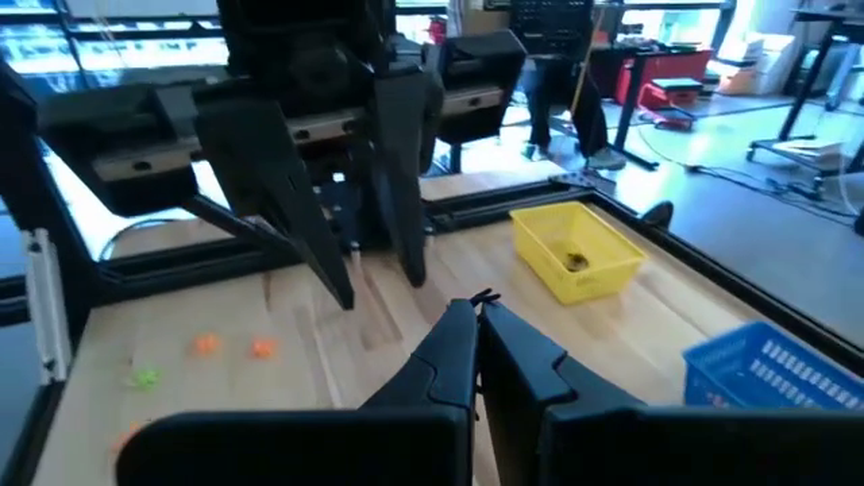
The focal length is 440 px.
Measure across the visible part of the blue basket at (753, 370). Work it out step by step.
Real span ≈ 12.9 cm
Edge pixels: (687, 364), (836, 367)
Span in pixels = √((836 − 687)² + (367 − 364)²) = 149 px
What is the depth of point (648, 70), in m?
3.493
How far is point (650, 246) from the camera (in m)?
0.642
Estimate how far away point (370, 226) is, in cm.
61.0
